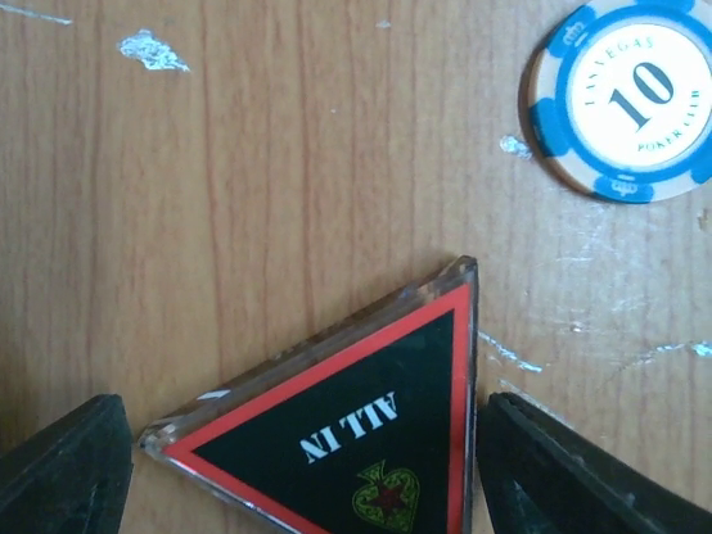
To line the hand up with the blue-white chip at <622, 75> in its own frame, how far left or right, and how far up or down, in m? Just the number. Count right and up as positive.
[0.058, 0.061]
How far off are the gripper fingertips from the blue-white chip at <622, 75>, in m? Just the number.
0.088
